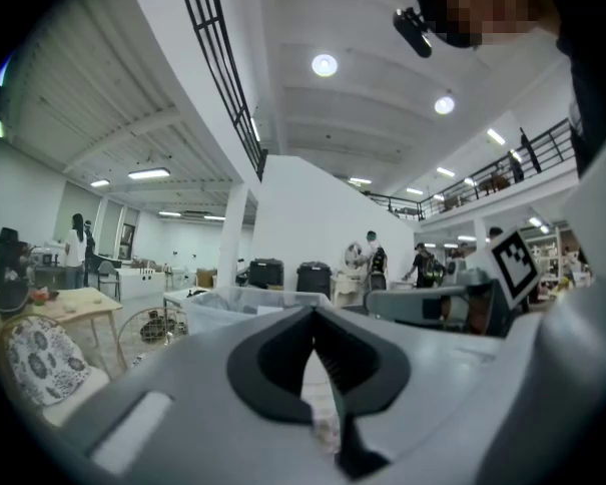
Prompt: Now find how far the basket near 238,302 is from the spot at pixel 435,221.
Response: Approx. 658 cm

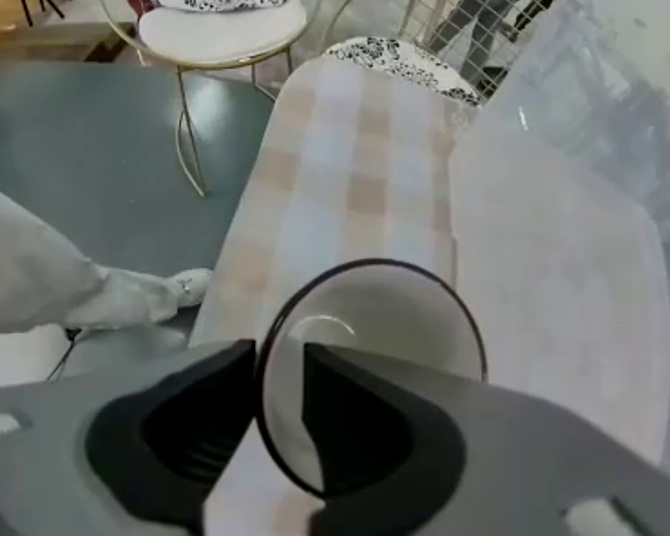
Prompt: Now find how far the spot at pixel 285,142 is from the checked cloth near 354,145.
Response: Approx. 6 cm

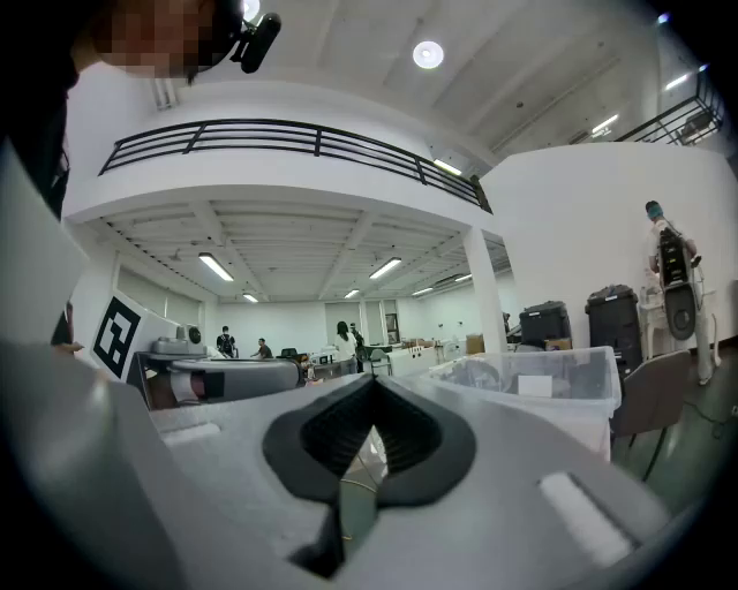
Prompt: Now find how far the spot at pixel 392,239 is from the spot at pixel 434,206.
Response: Approx. 112 cm

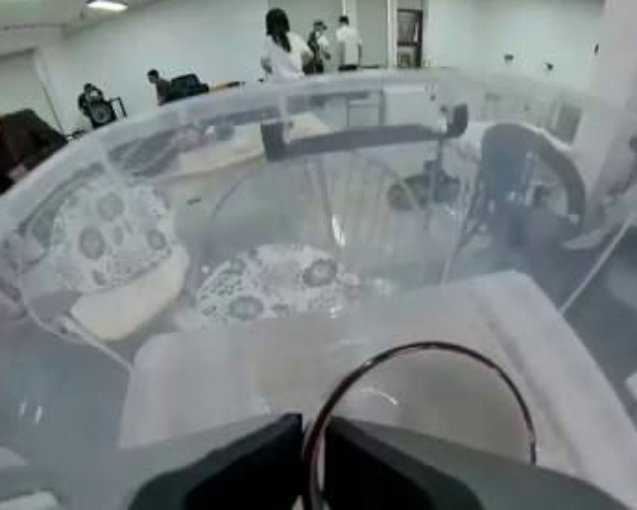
Prompt: Now find how far the spot at pixel 325,287 is from the spot at pixel 128,159.
Response: Approx. 27 cm

